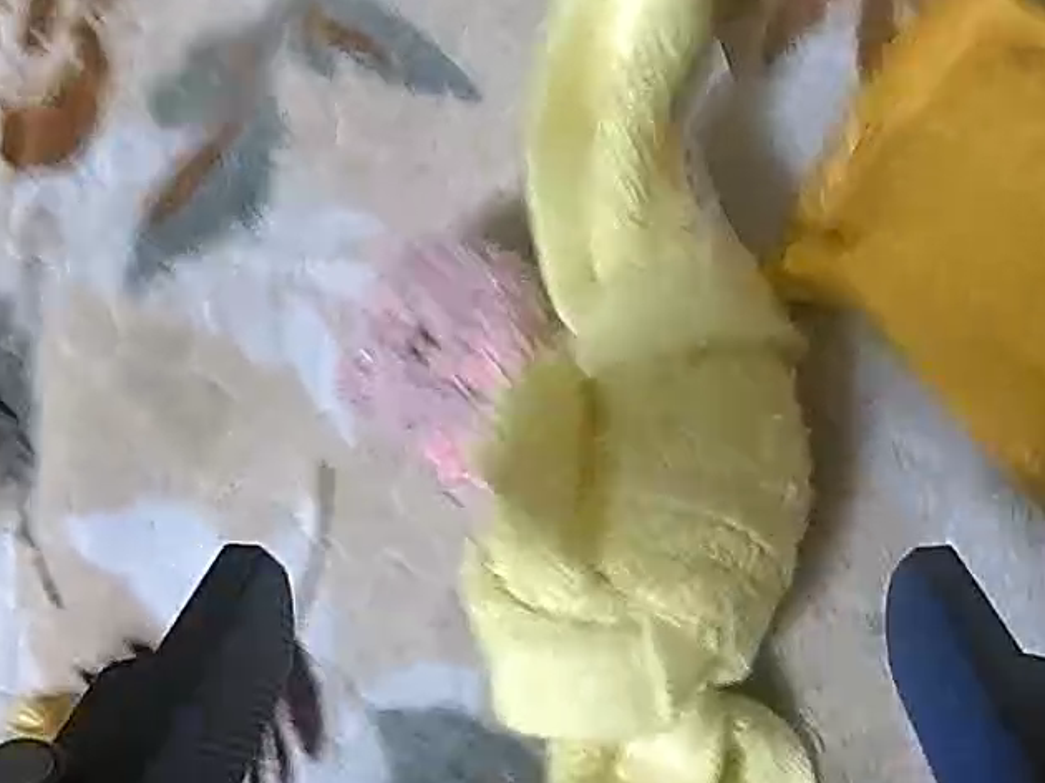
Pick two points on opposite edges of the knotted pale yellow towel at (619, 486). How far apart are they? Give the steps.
Real span ≈ 4.8 cm
Edge pixels: (488, 491), (811, 481)
Span in pixels = √((811 − 488)² + (491 − 481)²) = 323 px
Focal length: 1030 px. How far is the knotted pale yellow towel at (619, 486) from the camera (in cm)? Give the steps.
Depth = focal length × real span / span in pixels = 1030 × 4.8 / 323 = 15.3 cm
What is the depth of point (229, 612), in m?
0.096
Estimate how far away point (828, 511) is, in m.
0.159
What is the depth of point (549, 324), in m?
0.171
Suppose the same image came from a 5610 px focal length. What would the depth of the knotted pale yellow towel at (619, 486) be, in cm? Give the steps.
Depth = focal length × real span / span in pixels = 5610 × 4.8 / 323 = 83.4 cm
